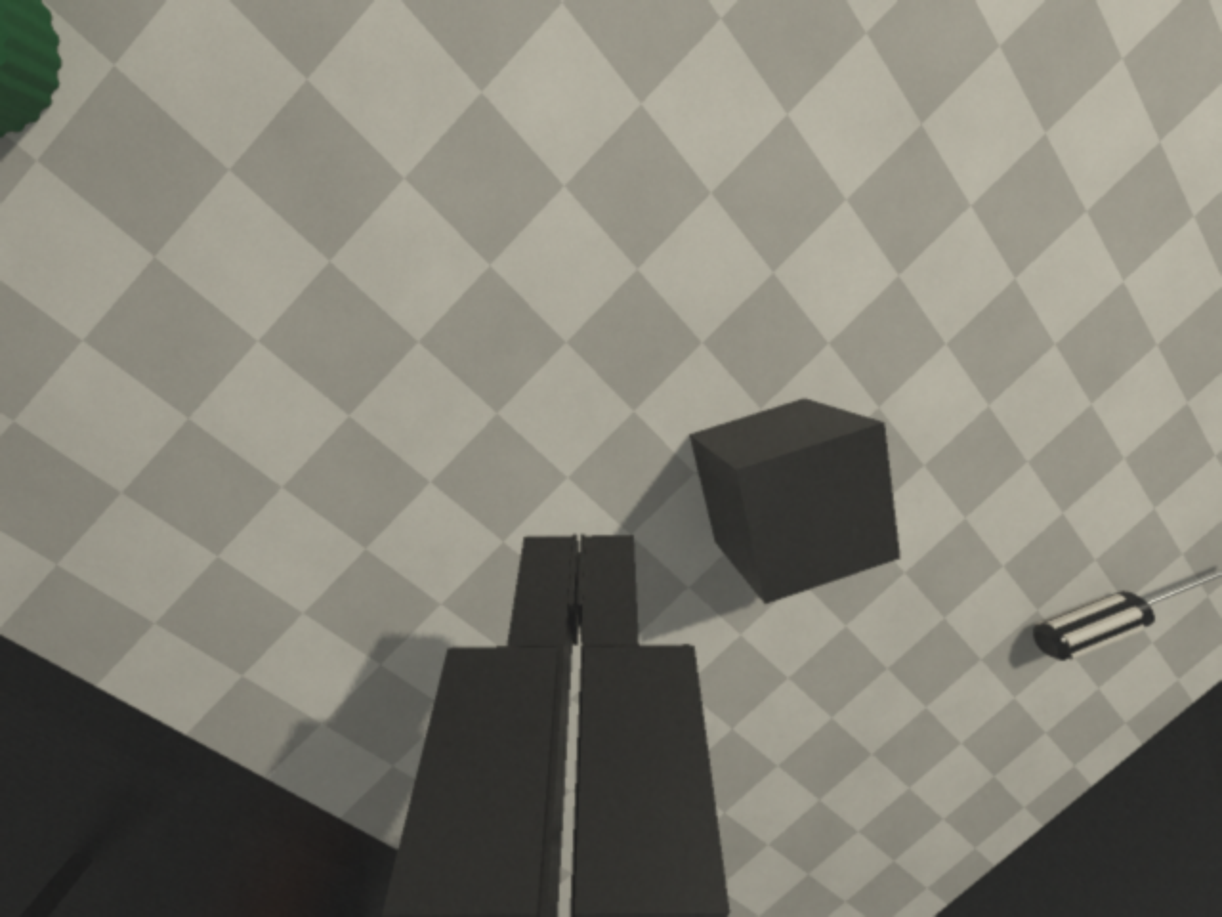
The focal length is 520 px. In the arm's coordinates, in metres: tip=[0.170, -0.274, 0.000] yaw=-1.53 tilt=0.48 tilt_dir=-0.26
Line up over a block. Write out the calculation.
Block: at (799, 495)
Spot straight below the gripper: (561, 464)
Gap right in the image ≈ 0.080 m
Gap up in the image ≈ 0.000 m
Image right, in the arm's axes = (cos(yaw), sin(yaw)) = (cos(-1.53), sin(-1.53)) = (0.041, -0.999)
Image up, in the arm's axes = (-sin(yaw), cos(yaw)) = (0.999, 0.041)
Move = gap right · image right + gap up · image up = 0.080 · (0.041, -0.999) + 0.000 · (0.999, 0.041) = (0.003, -0.080) m
Target = tip + move = (0.170, -0.274) + (0.003, -0.080) = (0.173, -0.354) m
Distance to move = √(0.003² + (-0.080)²) = 0.080 m
Already lined up (within 0.02 m)? 0.080 ≥ 0.02, so no
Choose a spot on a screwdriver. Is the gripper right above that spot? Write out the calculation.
Screwdriver: at (1100, 621)
Spot straight below the gripper: (561, 464)
Gap right in the image ≈ 0.278 m
Gap up in the image ≈ -0.097 m
Image right, in the arm's axes = (cos(yaw), sin(yaw)) = (cos(-1.53), sin(-1.53)) = (0.041, -0.999)
Image up, in the arm's axes = (-sin(yaw), cos(yaw)) = (0.999, 0.041)
Move = gap right · image right + gap up · image up = 0.278 · (0.041, -0.999) + (-0.097) · (0.999, 0.041) = (-0.086, -0.282) m
Target = tip + move = (0.170, -0.274) + (-0.086, -0.282) = (0.084, -0.556) m
Distance to move = √((-0.086)² + (-0.282)²) = 0.295 m
Lined up (within 0.02 m)? 0.295 ≥ 0.02, so no
